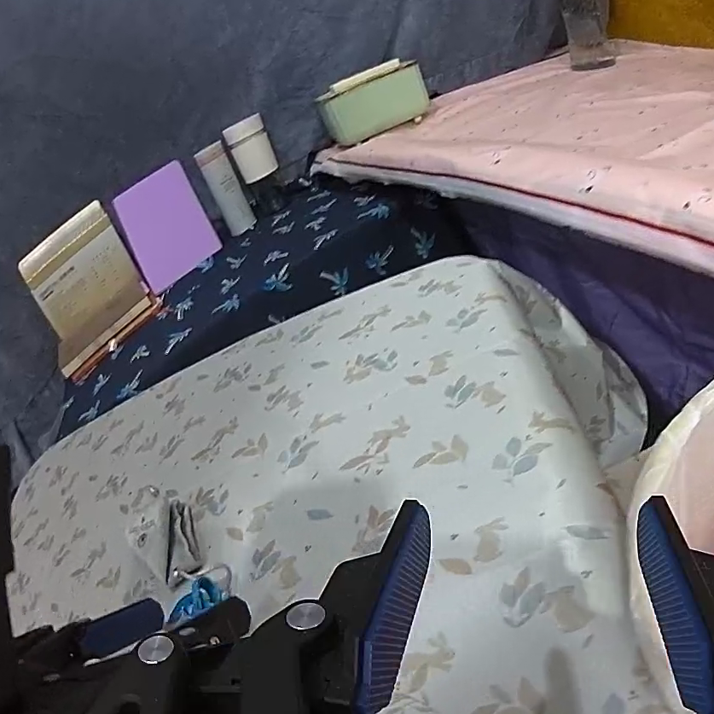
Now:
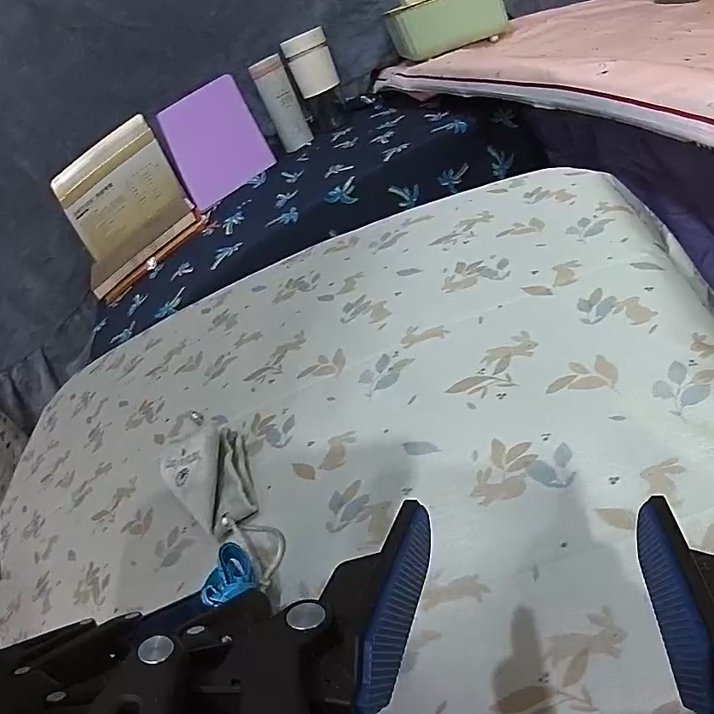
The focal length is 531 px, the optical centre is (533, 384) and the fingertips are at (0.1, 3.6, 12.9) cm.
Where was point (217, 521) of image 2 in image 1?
[170, 574]
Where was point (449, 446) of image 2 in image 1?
[339, 512]
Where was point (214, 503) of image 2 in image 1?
[167, 561]
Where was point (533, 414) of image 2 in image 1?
[402, 485]
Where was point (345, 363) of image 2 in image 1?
[267, 446]
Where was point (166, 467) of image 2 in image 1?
[130, 532]
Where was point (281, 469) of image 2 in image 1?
[218, 532]
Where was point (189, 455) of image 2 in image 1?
[147, 522]
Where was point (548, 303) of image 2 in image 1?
[422, 390]
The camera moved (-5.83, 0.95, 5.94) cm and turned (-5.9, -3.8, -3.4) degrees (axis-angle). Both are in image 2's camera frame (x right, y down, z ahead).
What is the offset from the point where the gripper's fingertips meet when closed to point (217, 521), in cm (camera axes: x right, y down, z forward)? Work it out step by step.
Same point in image 1: (170, 574)
Lens distortion: too large to triangulate
Depth: about 23.3 cm
Right of the camera: about -16.4 cm
Down from the camera: about 7.1 cm
Offset = (right, down, depth) - fingertips = (-16.4, 7.1, 23.3) - (0.1, 3.6, 12.9) = (-16.5, 3.5, 10.4) cm
Between the fingers? no
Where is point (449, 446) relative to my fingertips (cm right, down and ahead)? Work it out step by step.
Same point in image 1: (339, 512)
Lens distortion: too large to triangulate
Depth: about 24.1 cm
Right of the camera = (x - centre x) * depth / focal length = (449 - 533) * 24.1 / 531 = -3.8 cm
Down from the camera = (y - centre y) * depth / focal length = (446 - 384) * 24.1 / 531 = 2.8 cm
Offset = (right, down, depth) - fingertips = (-3.8, 2.8, 24.1) - (0.1, 3.6, 12.9) = (-3.9, -0.8, 11.2) cm
Between the fingers? no
